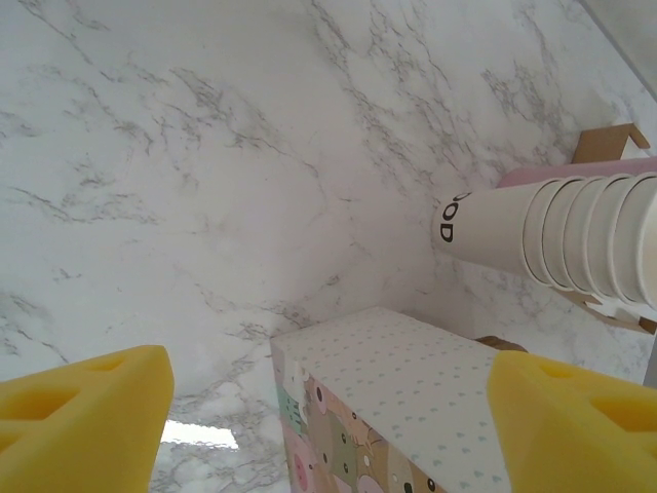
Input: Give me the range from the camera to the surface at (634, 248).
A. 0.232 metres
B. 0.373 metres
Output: A
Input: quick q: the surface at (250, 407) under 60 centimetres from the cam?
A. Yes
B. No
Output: A
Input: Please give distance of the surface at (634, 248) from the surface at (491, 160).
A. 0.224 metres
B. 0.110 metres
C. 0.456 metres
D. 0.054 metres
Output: A
